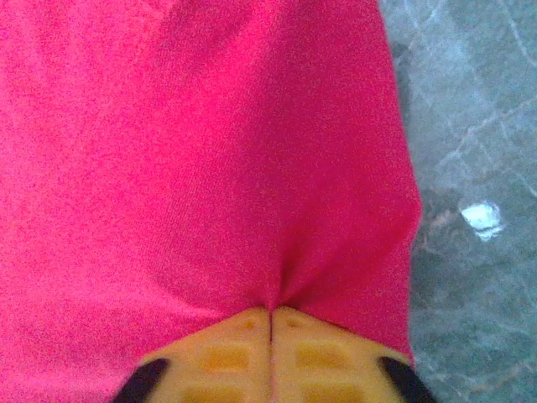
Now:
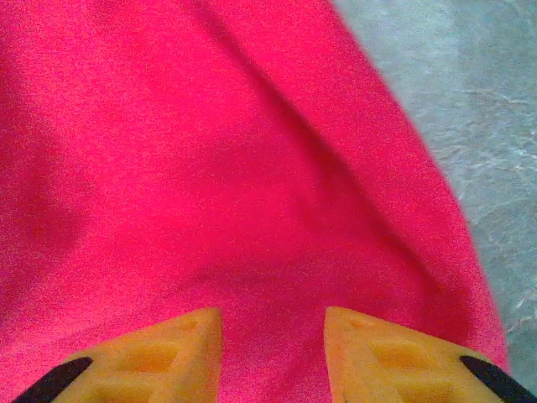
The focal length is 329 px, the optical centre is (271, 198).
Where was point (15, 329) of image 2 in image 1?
out of view
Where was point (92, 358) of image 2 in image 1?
on the gripper
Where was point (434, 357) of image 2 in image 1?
on the gripper
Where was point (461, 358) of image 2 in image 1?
on the gripper
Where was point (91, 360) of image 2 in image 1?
on the gripper
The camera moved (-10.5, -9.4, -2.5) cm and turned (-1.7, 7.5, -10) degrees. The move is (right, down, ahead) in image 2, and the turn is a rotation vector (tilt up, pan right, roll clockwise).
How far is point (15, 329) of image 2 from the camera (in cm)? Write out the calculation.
Match in image 1: out of view, so can't triangulate
Depth by eye ≈ 10.9 cm
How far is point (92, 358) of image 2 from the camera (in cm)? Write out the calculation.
Match in image 1: it moves with the camera, so can't triangulate
Depth by eye ≈ 6.4 cm
